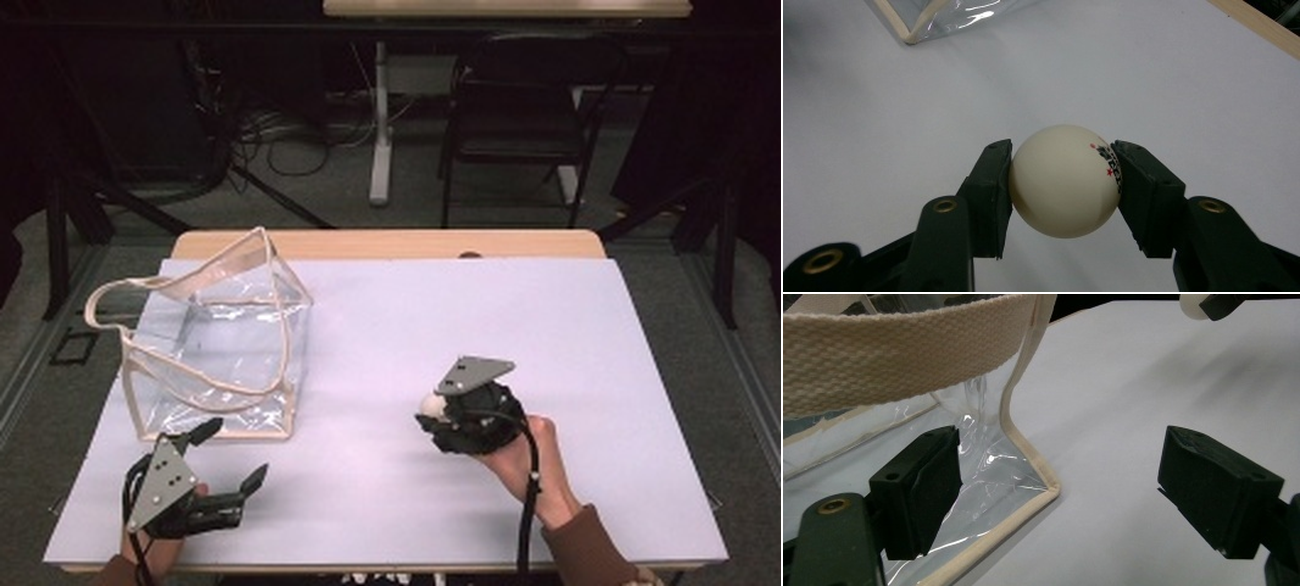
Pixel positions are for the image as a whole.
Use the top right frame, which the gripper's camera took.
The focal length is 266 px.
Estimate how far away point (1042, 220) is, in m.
0.08
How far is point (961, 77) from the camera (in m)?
0.23
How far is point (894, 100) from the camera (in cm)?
20.8
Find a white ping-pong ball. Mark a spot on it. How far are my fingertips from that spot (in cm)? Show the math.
Where the fingertips would meet: pixel (1062, 161), depth ≈ 11.2 cm
White ping-pong ball: pixel (1063, 181), depth ≈ 7.3 cm
Ahead = object depth − fingertip depth = 7.3 − 11.2 = -3.9 cm
Right of the fingertips ≈ -0.2 cm
Down from the fingertips ≈ 0.3 cm
Straight-line distance = √(ahead² + right² + down²) = √((-3.9)² + (-0.2)² + 0.3²) = 3.9 cm
